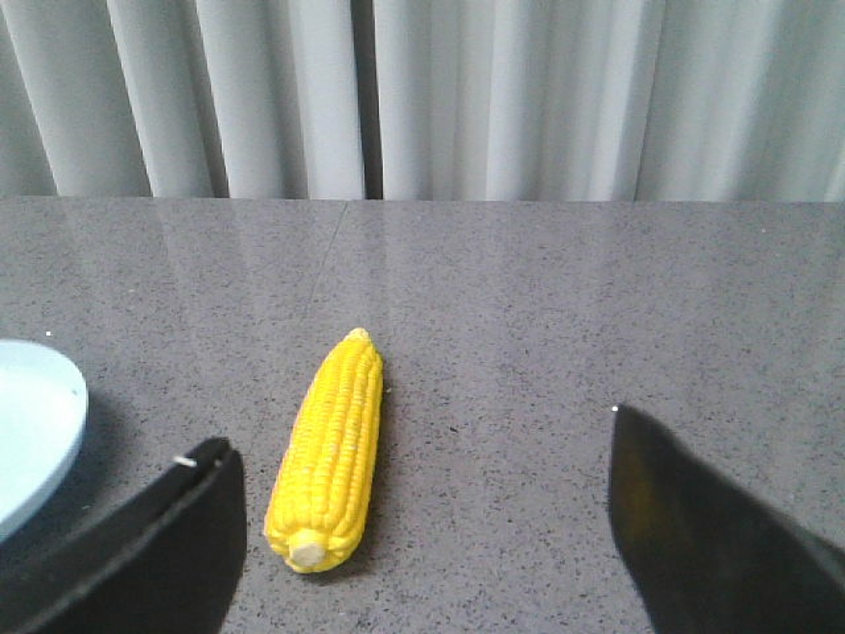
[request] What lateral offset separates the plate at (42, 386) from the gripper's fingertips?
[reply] left 9.9 inches
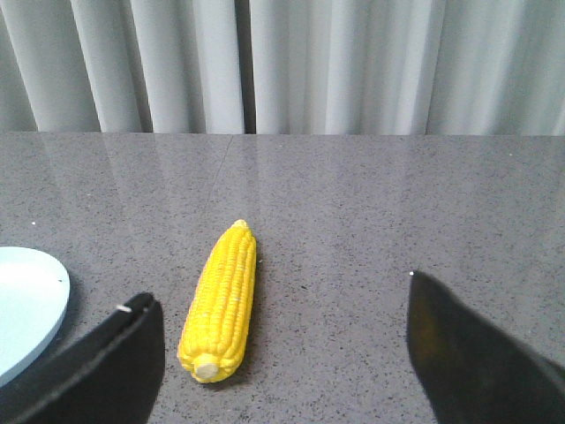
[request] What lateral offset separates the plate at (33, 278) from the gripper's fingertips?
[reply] left 9.4 inches
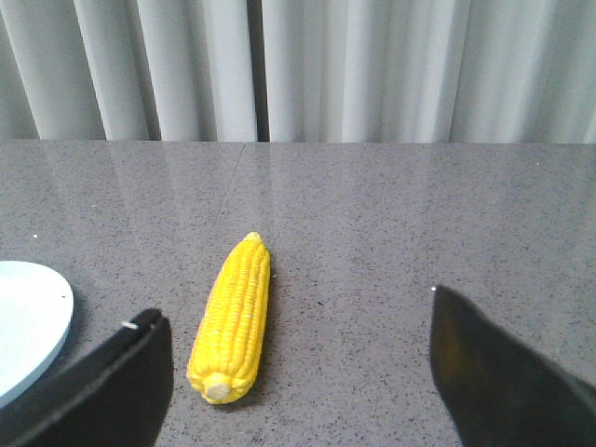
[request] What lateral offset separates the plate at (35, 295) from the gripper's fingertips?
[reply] left 9.4 inches
